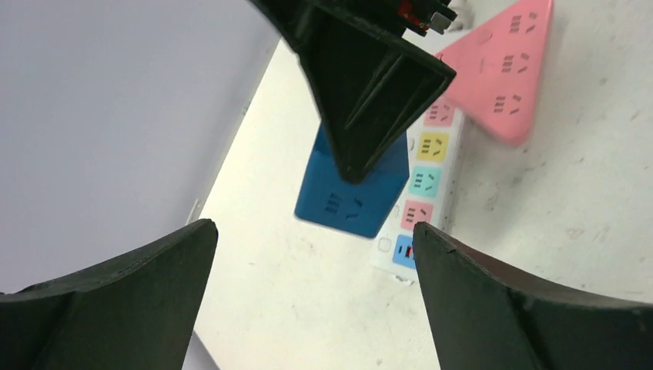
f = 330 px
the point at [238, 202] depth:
62.6 cm
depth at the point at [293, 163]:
55.9 cm
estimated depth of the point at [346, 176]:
18.4 cm
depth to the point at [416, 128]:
40.9 cm
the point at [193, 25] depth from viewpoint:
55.1 cm
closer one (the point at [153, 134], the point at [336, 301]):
the point at [336, 301]
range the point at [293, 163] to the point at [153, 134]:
26.1 cm
